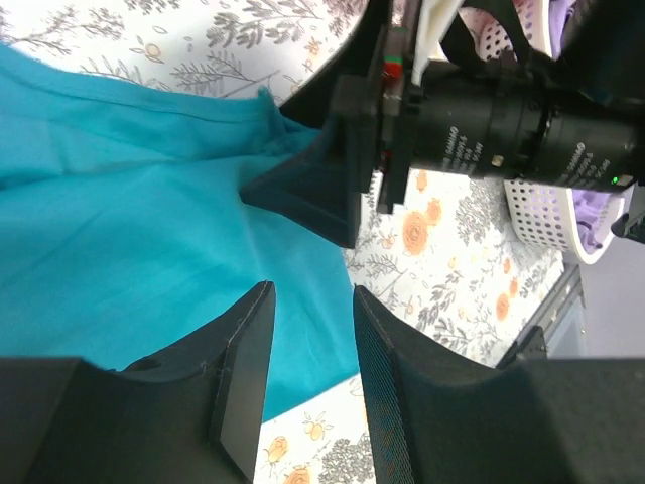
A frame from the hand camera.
tool tip to the teal cloth @ (131, 241), distance please
Round it. Answer in a sentence. Distance is 4 inches.
